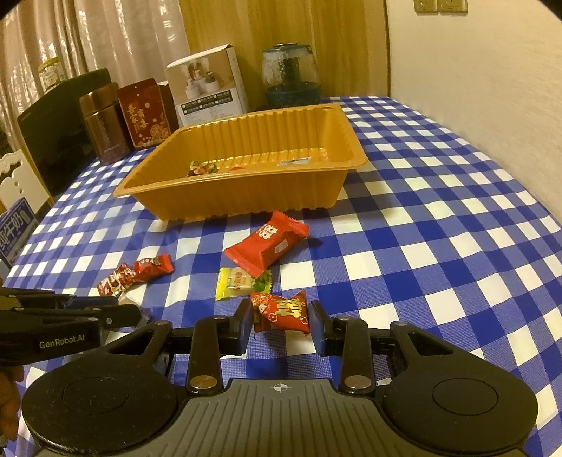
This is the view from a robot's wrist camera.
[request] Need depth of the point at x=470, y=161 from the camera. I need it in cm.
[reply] 32.0 centimetres
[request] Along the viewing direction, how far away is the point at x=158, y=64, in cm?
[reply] 114.0 centimetres
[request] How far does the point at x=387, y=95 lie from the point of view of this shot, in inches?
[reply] 24.3 inches
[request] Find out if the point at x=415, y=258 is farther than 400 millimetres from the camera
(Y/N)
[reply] N
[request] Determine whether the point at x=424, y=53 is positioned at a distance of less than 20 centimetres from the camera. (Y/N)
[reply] N
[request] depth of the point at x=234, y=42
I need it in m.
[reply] 0.493 metres
